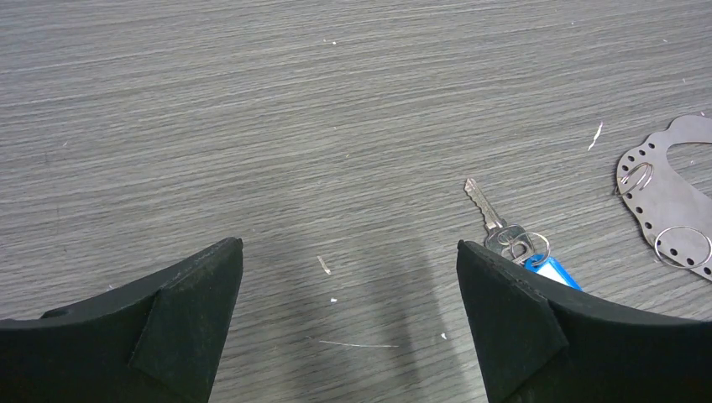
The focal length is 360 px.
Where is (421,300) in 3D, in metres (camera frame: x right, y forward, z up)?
(0.032, 0.178, -0.047)

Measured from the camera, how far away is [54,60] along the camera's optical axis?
0.702ft

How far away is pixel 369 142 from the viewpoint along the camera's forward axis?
21.0 centimetres

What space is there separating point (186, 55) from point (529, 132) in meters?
0.217

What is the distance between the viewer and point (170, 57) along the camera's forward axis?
0.221 metres

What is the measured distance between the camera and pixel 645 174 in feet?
0.705

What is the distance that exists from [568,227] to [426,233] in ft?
0.266

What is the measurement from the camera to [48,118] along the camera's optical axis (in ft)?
0.655

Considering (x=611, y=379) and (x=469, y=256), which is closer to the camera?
(x=611, y=379)

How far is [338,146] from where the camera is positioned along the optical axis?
20.7cm

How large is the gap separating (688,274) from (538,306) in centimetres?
17.7

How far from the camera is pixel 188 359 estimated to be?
10.1 centimetres

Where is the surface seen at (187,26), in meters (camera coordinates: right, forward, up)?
(-0.108, 0.232, 0.115)

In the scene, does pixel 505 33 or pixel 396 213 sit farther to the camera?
pixel 505 33

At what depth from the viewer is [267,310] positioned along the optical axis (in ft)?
0.560

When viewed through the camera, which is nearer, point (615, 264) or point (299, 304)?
point (299, 304)

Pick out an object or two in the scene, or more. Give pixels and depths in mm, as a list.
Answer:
- blue key (511, 238): 193 mm

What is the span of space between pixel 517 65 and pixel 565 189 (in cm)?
9.1
